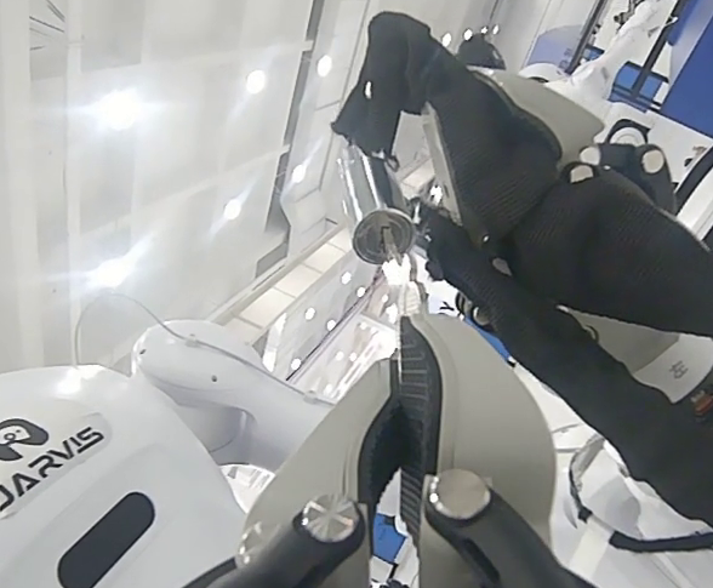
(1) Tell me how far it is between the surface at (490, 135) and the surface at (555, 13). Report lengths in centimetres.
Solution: 756.4 cm
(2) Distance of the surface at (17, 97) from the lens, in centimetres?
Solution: 344.2 cm
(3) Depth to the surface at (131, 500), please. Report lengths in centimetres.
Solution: 33.6 cm
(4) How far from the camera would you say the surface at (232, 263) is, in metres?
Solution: 5.674 m
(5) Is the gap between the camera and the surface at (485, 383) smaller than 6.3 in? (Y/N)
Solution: Y
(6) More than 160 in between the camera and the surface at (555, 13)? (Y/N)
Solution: Y
